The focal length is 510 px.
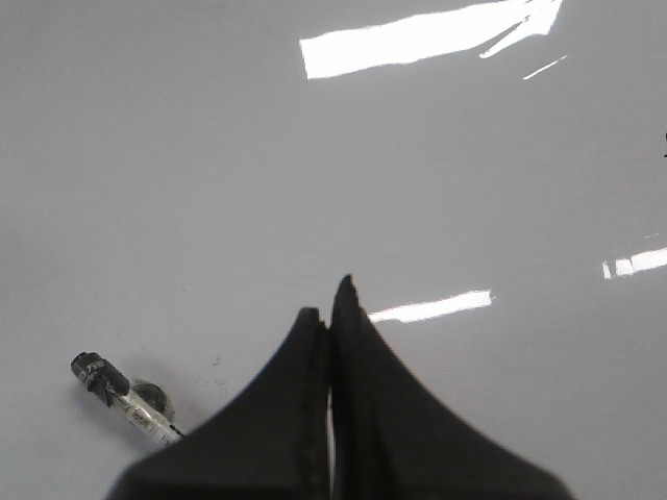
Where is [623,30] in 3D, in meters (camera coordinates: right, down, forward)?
(0.271, -0.184, 0.483)

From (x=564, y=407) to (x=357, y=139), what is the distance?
0.883ft

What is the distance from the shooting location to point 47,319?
0.389m

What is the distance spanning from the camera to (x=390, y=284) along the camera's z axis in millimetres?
412

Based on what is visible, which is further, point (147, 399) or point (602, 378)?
point (602, 378)

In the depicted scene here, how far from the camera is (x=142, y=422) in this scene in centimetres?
35.2

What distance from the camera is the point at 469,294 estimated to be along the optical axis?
0.414m

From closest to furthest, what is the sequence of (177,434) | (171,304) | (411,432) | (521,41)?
1. (411,432)
2. (177,434)
3. (171,304)
4. (521,41)

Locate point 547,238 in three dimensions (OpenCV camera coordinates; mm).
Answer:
(179, 9, 431)

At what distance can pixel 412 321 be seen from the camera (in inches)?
15.98

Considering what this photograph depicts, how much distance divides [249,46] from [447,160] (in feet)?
0.652

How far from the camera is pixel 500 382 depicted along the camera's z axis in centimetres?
39.8

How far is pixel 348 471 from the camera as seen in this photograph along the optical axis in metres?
0.082

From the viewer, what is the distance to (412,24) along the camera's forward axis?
18.30 inches

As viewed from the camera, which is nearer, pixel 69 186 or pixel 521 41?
pixel 69 186

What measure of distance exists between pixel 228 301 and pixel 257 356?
0.158 ft

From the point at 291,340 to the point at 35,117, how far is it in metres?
0.412

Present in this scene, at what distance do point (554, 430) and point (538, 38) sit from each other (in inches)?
13.42

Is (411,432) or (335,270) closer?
(411,432)

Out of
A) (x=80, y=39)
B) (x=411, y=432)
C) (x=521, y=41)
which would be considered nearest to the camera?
(x=411, y=432)

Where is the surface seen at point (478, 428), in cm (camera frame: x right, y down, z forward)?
(10.9, 15.3, 38.9)

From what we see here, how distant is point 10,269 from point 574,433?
0.448 m

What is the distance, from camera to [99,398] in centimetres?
35.7
